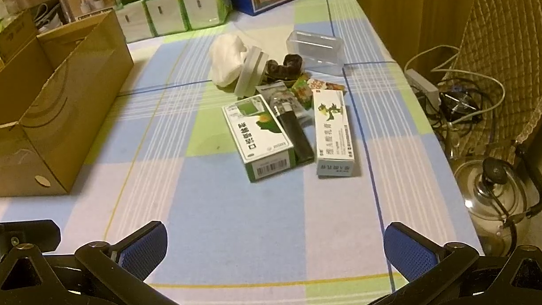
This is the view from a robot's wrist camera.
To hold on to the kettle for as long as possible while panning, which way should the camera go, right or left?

right

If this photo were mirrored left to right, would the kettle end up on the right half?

no

